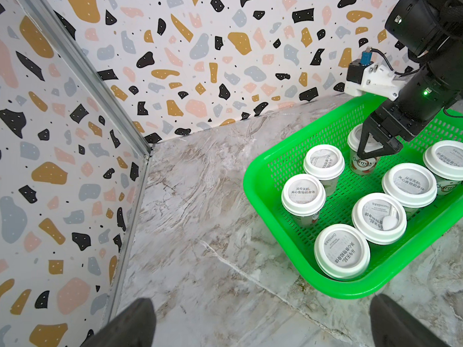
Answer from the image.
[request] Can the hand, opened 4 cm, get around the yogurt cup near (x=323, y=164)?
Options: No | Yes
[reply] No
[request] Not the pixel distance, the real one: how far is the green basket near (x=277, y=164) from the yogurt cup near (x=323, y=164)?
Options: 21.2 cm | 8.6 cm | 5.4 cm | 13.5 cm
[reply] 8.6 cm
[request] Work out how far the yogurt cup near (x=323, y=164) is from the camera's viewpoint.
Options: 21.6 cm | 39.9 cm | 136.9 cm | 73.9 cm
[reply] 39.9 cm
